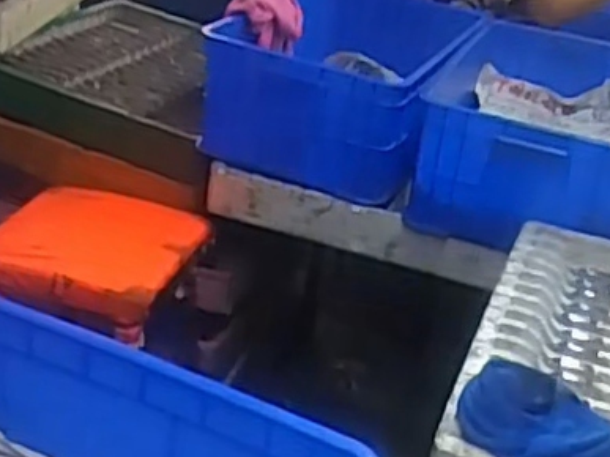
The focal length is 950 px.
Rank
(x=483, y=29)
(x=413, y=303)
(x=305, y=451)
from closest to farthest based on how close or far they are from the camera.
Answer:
1. (x=305, y=451)
2. (x=483, y=29)
3. (x=413, y=303)

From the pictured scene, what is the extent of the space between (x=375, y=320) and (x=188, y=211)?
23.91 inches

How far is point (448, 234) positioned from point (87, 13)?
0.947m

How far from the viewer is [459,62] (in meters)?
1.628

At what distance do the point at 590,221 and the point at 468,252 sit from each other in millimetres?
181

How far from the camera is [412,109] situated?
4.527ft

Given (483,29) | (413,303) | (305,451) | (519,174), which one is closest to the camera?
(305,451)

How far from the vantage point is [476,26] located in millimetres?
1641

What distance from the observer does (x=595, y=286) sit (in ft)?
3.960

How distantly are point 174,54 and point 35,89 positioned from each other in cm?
34.5

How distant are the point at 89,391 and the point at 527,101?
1.167 m

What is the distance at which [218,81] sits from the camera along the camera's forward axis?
1500 millimetres

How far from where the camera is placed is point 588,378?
1.052 metres

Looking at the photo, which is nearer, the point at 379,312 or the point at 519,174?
the point at 519,174

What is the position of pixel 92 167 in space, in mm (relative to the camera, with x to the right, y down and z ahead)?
(-364, -105, 1631)

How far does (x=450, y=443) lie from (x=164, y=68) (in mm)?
1170

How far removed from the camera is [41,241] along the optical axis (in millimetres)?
1494

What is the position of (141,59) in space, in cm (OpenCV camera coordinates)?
(-32.7, -34.1, 190.2)

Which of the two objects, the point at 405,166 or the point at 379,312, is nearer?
the point at 405,166

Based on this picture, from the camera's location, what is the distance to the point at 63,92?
165.5 cm

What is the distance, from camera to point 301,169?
1482mm

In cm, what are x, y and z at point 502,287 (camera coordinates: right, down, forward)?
(24.0, 7.1, 115.1)
